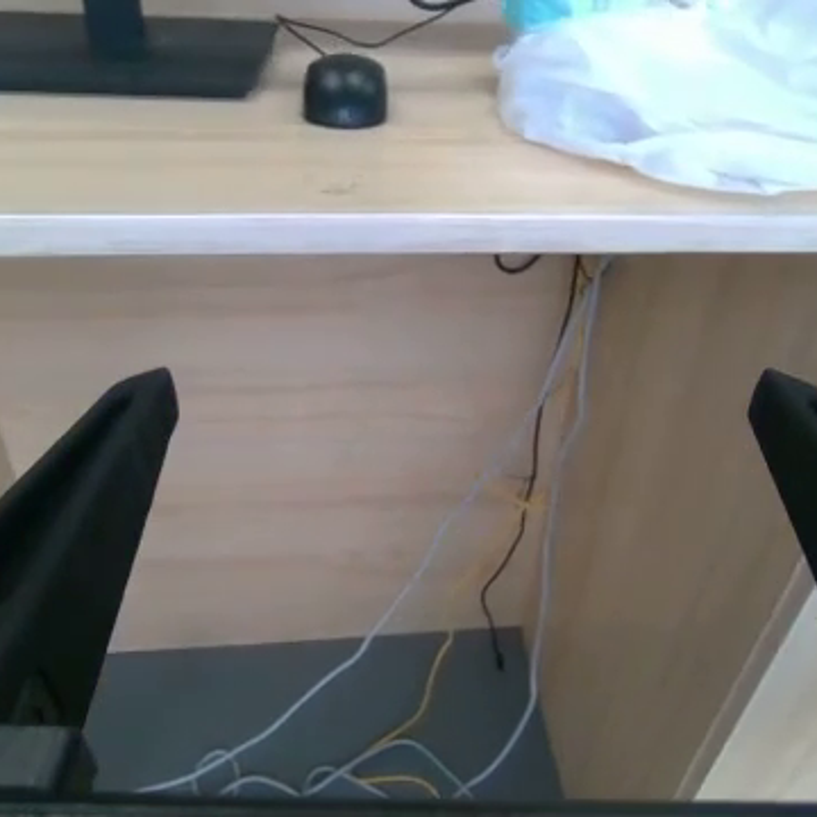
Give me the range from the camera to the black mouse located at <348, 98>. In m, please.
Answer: 0.431
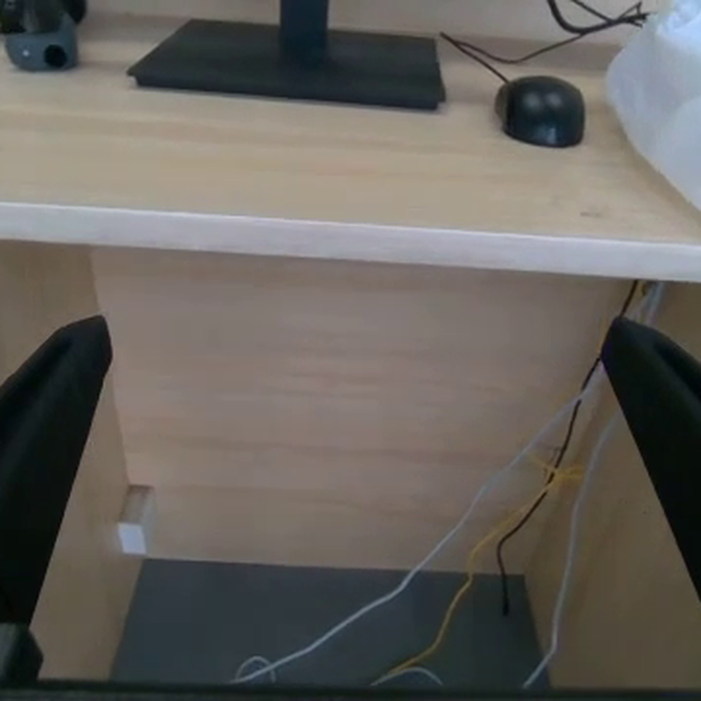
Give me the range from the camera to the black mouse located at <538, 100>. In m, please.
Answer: 0.403
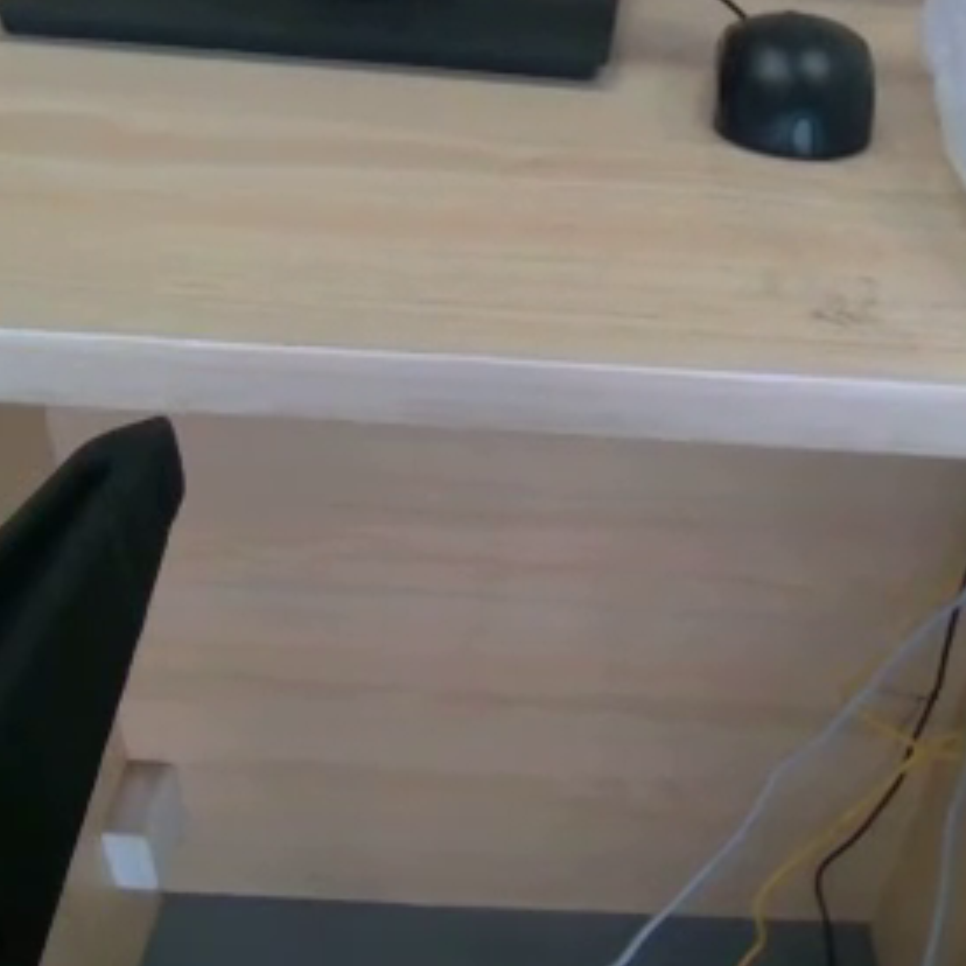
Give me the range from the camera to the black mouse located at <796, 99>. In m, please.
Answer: 0.357
